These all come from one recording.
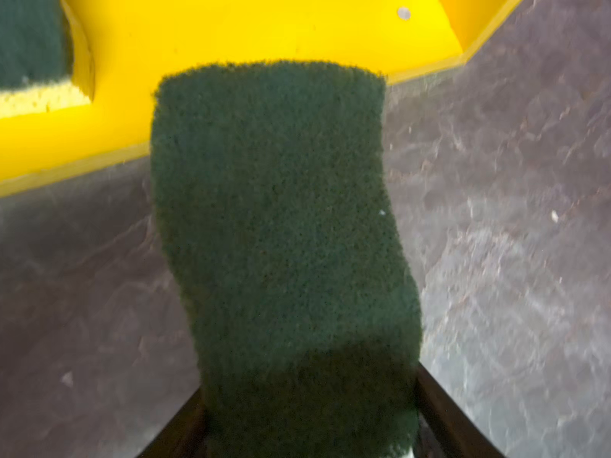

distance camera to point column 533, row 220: 16.5 cm.
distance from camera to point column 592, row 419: 14.8 cm.
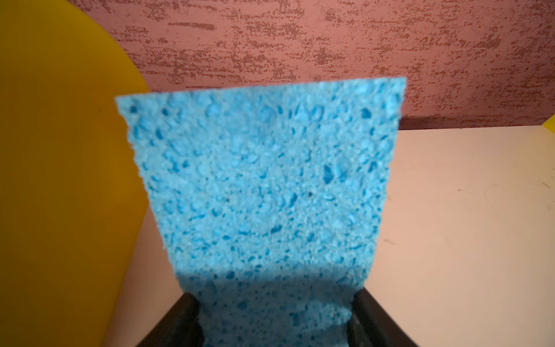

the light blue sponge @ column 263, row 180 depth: 6.0 cm.
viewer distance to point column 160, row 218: 6.3 cm.
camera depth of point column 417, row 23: 29.9 cm.
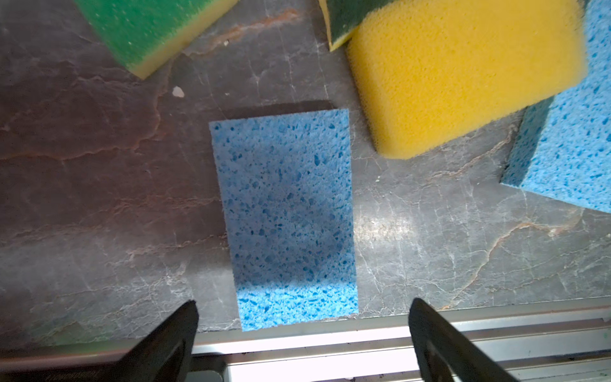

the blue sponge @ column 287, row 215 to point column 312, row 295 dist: 5.2 cm.
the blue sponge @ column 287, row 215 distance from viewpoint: 12.7 cm.
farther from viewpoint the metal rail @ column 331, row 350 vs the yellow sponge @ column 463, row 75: The metal rail.
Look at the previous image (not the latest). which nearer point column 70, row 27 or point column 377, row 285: Point column 70, row 27.
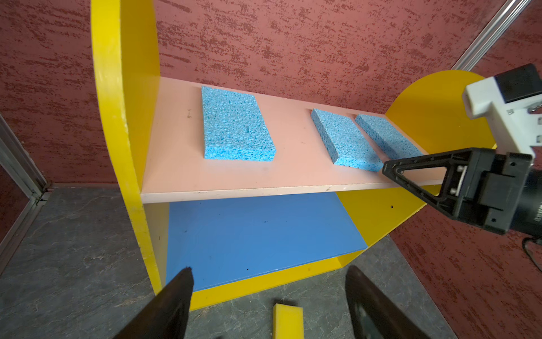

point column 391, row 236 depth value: 83.4 cm.
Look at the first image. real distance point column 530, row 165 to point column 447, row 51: 9.3 cm.
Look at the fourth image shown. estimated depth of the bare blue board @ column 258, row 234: 45.0 cm.
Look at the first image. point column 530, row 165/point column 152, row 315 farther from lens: Point column 530, row 165.
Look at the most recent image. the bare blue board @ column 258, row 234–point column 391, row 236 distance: 69.4 cm.
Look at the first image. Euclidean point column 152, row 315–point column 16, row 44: 12.5 cm.
